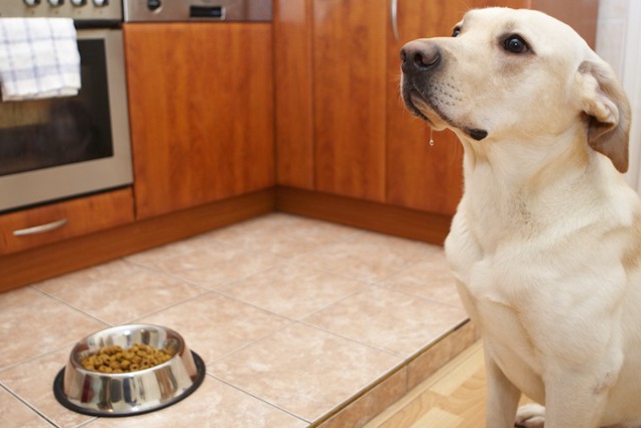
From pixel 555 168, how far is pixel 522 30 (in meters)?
0.25

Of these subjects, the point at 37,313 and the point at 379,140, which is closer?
the point at 37,313

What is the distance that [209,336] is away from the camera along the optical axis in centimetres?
221

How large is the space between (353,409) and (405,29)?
1594 millimetres

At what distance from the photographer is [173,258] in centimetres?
291

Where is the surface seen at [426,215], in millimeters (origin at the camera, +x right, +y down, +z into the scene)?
(448, 4, 3054)

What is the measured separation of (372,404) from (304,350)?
0.28 meters

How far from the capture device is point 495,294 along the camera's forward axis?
4.40 feet

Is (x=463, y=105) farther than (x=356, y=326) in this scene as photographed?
No

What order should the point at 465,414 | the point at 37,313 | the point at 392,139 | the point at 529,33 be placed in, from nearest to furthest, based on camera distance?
the point at 529,33 < the point at 465,414 < the point at 37,313 < the point at 392,139

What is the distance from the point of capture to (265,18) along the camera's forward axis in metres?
3.27

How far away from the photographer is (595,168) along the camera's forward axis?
132 cm

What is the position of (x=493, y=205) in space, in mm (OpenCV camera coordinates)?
(326, -15, 1368)

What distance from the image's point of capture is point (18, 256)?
8.41ft

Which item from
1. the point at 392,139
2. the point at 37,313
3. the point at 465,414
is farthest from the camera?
the point at 392,139

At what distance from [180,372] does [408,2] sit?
1.69 m

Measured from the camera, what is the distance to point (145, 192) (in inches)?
114

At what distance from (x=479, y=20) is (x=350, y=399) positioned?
997mm

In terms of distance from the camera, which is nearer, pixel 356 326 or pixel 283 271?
pixel 356 326

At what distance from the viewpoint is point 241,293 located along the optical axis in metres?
2.54

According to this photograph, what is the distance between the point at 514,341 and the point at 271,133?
7.26 ft

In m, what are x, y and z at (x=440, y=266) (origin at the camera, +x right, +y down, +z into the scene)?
(0.46, 0.20, 2.79)

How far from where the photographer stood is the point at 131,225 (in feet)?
9.60
